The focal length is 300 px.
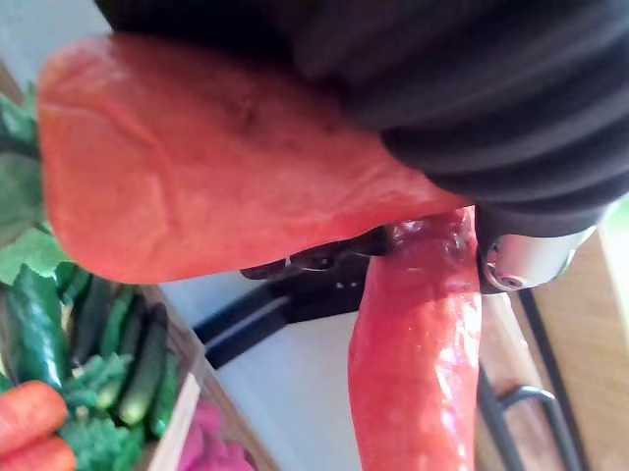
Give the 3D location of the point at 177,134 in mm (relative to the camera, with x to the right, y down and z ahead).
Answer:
(-40, -31, 84)

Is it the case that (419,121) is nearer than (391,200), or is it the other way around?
(419,121)

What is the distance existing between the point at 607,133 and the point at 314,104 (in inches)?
2.75

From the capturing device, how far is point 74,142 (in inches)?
2.81

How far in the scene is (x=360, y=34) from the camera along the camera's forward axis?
6.5 centimetres

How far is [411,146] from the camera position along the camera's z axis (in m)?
0.073

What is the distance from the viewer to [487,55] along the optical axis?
59 mm

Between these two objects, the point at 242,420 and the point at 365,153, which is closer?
the point at 365,153

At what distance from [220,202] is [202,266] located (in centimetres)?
2.6

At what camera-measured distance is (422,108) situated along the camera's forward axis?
2.41 inches

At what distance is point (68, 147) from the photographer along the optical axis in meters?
0.072

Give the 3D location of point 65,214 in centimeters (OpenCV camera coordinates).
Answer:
(-6.2, -0.8, 7.2)

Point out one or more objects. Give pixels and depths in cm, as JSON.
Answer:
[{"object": "carrot", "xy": [197, 166], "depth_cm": 8.3}]

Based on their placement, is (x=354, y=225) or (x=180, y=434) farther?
(x=180, y=434)

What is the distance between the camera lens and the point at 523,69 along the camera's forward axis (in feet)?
0.196

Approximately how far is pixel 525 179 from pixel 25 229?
169 mm

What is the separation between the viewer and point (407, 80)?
6.5 centimetres

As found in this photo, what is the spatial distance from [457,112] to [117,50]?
76 mm
